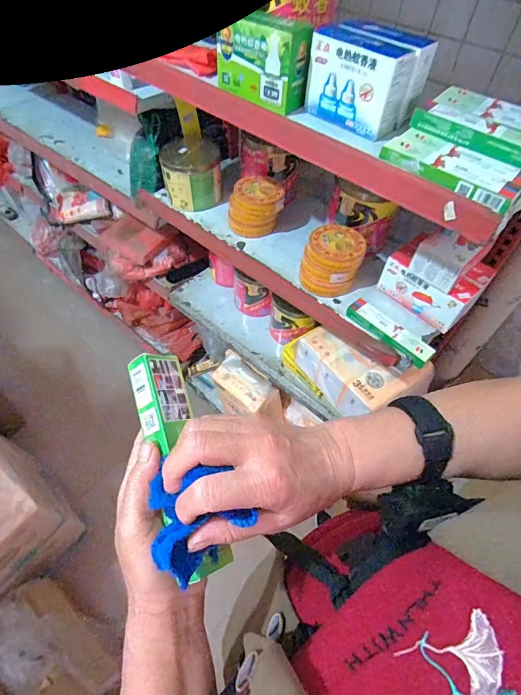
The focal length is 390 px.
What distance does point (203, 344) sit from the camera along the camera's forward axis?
1.48 meters

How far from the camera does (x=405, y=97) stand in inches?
21.26

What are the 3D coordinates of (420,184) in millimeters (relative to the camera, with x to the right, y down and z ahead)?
(196, -199, 477)

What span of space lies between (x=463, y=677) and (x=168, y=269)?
1.23 m

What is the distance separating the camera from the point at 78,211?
1.39m

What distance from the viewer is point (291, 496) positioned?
0.25 m

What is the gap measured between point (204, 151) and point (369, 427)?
0.90m

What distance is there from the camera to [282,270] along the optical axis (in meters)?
0.81

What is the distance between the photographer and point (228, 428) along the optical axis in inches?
10.48

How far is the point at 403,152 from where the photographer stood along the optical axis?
19.10 inches

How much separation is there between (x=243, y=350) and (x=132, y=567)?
850mm

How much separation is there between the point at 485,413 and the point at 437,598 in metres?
0.14

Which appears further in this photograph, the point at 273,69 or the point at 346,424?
the point at 273,69

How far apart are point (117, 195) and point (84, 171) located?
0.15 metres

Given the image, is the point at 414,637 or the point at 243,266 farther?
the point at 243,266

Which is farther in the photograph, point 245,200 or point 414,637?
point 245,200

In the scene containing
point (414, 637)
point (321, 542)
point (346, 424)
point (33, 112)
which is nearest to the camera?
point (414, 637)

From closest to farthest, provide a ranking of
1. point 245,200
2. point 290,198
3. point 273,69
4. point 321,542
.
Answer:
point 321,542, point 273,69, point 245,200, point 290,198

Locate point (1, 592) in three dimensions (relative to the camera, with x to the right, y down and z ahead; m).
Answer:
(-0.628, 0.594, 0.944)

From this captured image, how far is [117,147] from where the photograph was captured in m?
1.23

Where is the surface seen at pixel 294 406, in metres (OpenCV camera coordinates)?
(0.107, 0.183, 1.213)

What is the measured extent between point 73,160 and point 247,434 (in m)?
1.26

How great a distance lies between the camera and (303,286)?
2.542ft
